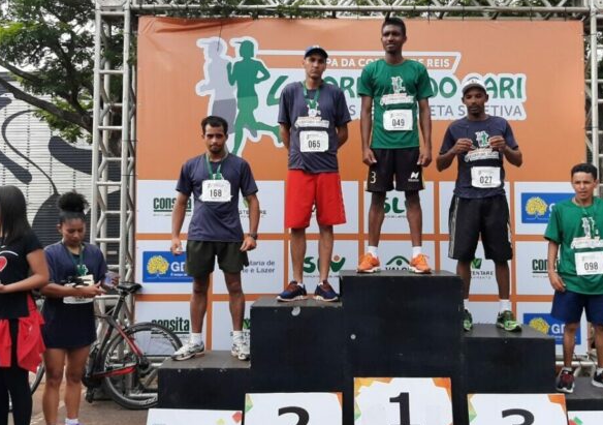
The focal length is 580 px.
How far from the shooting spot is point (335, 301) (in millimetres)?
3819

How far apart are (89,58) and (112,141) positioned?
165cm

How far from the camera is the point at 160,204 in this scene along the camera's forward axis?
5.01 m

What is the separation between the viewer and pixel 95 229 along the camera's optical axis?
16.4 ft

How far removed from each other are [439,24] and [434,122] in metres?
0.88

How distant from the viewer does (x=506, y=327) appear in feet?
12.6

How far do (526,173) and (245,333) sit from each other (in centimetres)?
277

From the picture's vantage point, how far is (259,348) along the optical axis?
3677 mm

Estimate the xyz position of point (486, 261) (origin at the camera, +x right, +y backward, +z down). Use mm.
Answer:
(1609, -4963, 421)

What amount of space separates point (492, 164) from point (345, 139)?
3.39ft

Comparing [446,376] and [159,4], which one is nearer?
[446,376]

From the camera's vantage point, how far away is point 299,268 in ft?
13.2

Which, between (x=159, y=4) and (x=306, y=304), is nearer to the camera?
(x=306, y=304)

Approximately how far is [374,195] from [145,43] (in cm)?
253

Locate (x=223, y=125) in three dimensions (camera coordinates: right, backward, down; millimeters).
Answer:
(-532, -3940, -594)

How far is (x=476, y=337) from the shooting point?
3.64 metres

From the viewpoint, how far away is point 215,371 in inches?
145

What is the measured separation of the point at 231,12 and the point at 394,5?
4.73 feet

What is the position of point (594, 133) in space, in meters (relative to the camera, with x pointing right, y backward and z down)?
(2.54, -4.90, -0.68)

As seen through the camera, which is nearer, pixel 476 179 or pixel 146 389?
pixel 476 179

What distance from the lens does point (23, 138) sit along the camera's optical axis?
9311mm
